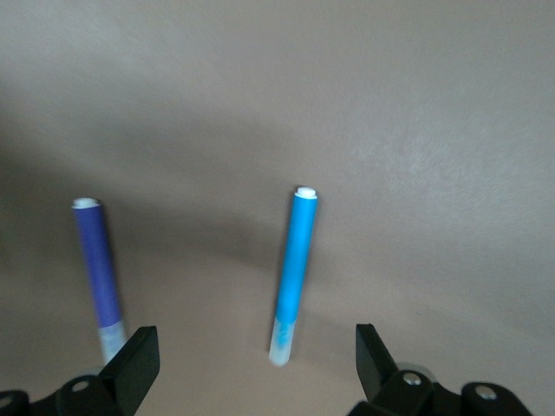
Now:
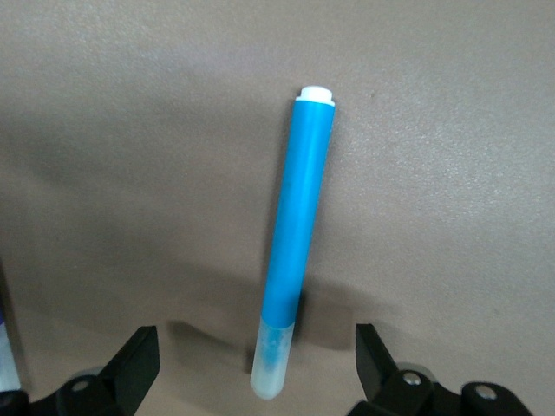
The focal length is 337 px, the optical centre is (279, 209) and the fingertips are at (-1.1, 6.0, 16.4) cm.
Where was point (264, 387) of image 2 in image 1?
[277, 359]
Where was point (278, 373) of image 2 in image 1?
[286, 350]
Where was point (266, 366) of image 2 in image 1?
[279, 346]
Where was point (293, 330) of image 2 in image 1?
[295, 324]
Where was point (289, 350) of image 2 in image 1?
[292, 336]
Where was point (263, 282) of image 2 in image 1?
[276, 296]
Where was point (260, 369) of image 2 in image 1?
[275, 348]
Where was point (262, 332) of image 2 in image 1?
[276, 326]
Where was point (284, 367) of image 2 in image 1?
[290, 347]
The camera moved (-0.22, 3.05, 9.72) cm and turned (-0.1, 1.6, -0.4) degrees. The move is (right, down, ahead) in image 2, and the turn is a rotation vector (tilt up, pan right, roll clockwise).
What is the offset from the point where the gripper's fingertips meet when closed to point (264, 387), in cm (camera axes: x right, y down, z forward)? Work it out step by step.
Same point in image 1: (277, 359)
Lens distortion: small
With the camera's turn undone = (277, 359) rotated by (0.1, -1.6, 0.4) degrees = (267, 358)
Disparity in y = 358 - 387 = -29 px
Pixels from centre = 358 - 209 = 149 px
Depth = (focal length * move down - pixels from centre * move ahead) / disparity = (337 * 3.05 - 149 * 9.72) / (-29) = (1027.85 - 1448.28) / (-29) = -420.43 / (-29) = 14.5 cm
Right of the camera: about -0.7 cm
Down from the camera: about 7.8 cm
From the fingertips = (right, down, depth) - fingertips = (-0.7, 7.8, 14.5) - (-1.1, 6.0, 16.4) = (0.4, 1.8, -1.9) cm
Between the fingers? maybe
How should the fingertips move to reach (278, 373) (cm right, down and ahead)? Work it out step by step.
Same point in image 1: (286, 350)
Lens distortion: small
With the camera's turn undone = (286, 350) rotated by (0.1, -1.6, 0.4) degrees = (276, 349)
Disparity in y = 349 - 373 = -24 px
Pixels from centre = 349 - 209 = 140 px
Depth = (focal length * move down - pixels from centre * move ahead) / disparity = (337 * 3.05 - 140 * 9.72) / (-24) = (1027.85 - 1360.8) / (-24) = -332.95 / (-24) = 13.9 cm
Right of the camera = (x - centre x) * depth / focal length = (278 - 279) * 13.9 / 337 = 0.0 cm
Down from the camera = (y - centre y) * depth / focal length = (373 - 209) * 13.9 / 337 = 6.8 cm
From the fingertips = (right, down, depth) - fingertips = (0.0, 6.8, 13.9) - (-1.1, 6.0, 16.4) = (1.1, 0.8, -2.5) cm
Between the fingers? maybe
